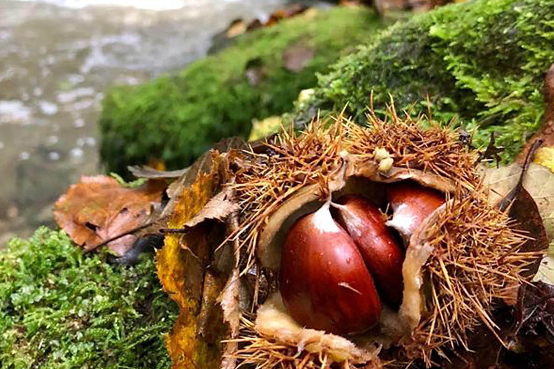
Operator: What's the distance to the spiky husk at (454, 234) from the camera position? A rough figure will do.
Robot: About 231 millimeters
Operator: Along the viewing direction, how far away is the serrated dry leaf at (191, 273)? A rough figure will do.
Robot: About 271 millimeters
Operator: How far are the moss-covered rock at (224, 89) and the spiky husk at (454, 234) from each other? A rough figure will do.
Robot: About 379 millimeters
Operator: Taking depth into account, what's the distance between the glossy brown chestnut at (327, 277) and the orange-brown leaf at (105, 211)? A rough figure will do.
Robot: About 133 millimeters
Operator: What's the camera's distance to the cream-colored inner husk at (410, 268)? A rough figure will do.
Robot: About 227 millimeters
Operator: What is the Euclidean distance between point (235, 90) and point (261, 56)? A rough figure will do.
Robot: About 31 millimeters
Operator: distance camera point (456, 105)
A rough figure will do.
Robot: About 353 millimeters
